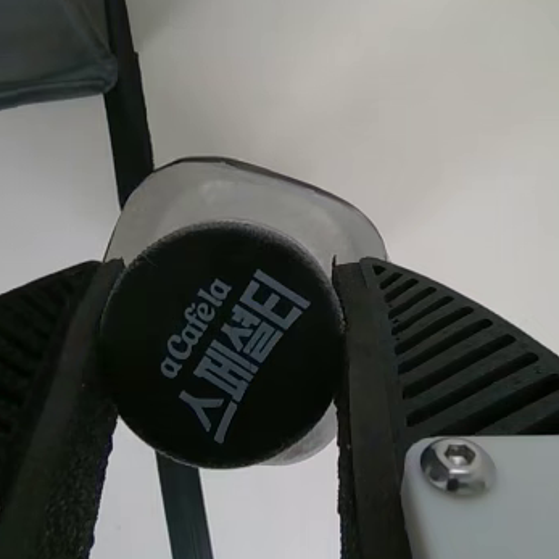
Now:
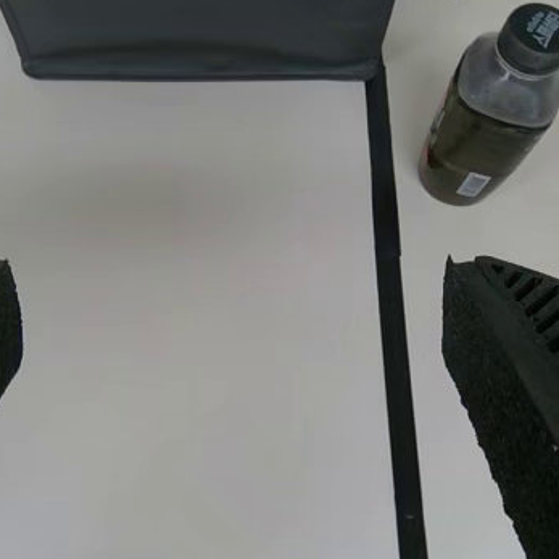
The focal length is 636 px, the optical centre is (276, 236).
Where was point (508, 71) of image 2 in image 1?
hidden
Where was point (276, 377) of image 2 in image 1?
out of view
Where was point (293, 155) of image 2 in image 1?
out of view
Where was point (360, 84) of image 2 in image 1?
[98, 98]
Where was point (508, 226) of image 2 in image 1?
hidden
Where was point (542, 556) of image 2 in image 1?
on the gripper
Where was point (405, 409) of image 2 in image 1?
out of view
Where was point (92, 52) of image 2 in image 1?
out of view
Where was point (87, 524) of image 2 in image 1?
out of view
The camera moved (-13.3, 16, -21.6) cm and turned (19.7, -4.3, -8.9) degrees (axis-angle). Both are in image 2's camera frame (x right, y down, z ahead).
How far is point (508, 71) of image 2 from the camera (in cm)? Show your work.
Same point in image 1: hidden, so can't triangulate
Estimated depth ≈ 36.8 cm
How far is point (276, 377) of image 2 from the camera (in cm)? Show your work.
Same point in image 1: out of view, so can't triangulate
Estimated depth ≈ 43.0 cm
